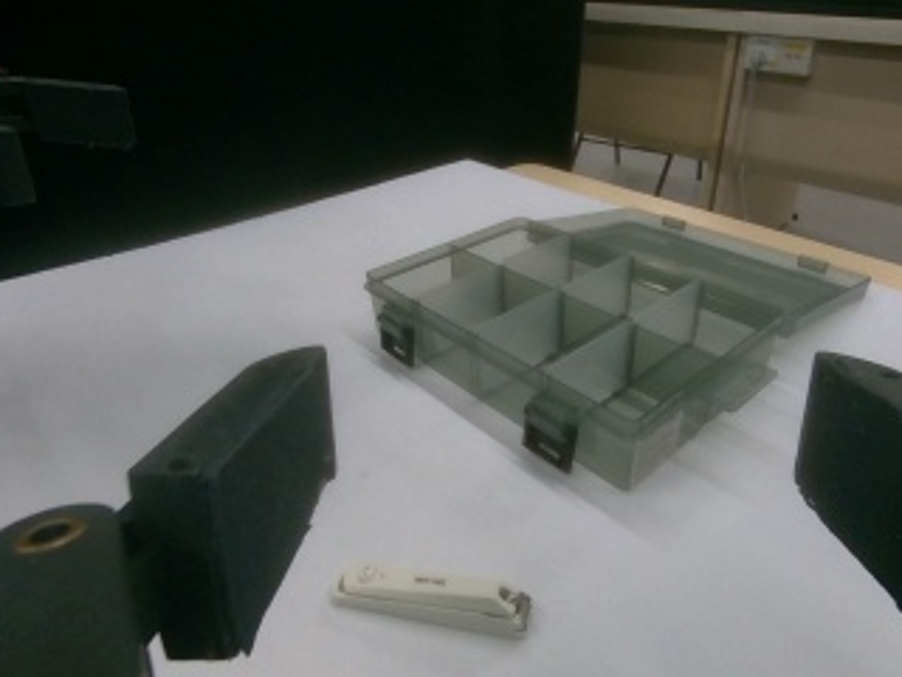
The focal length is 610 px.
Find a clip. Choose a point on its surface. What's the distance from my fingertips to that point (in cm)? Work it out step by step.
Where the fingertips would meet: at (556, 385), depth ≈ 11.2 cm
Clip: at (435, 593), depth ≈ 20.6 cm
Forward = object depth - fingertip depth = 20.6 - 11.2 = 9.4 cm
Right of the fingertips ≈ -3.3 cm
Down from the fingertips ≈ 7.7 cm
Distance = √(forward² + right² + down²) = √(9.4² + (-3.3)² + 7.7²) = 12.6 cm
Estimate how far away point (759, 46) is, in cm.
154.6
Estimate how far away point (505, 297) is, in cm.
36.9
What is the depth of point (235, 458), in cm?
6.7
